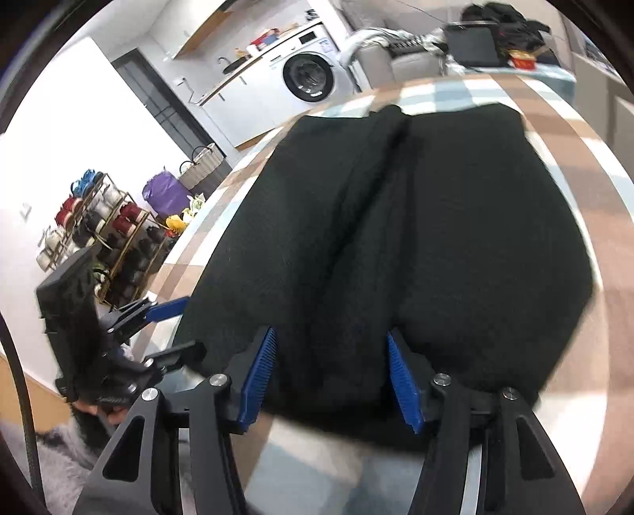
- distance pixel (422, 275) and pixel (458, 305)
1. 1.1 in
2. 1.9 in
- 1
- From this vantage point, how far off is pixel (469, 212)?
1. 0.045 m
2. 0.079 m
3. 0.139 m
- 3
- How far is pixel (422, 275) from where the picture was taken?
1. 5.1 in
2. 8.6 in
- 1
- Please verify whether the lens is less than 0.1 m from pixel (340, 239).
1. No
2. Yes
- 1
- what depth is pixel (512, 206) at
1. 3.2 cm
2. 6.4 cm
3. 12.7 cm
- 3
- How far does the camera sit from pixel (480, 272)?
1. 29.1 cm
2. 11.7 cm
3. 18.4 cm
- 2
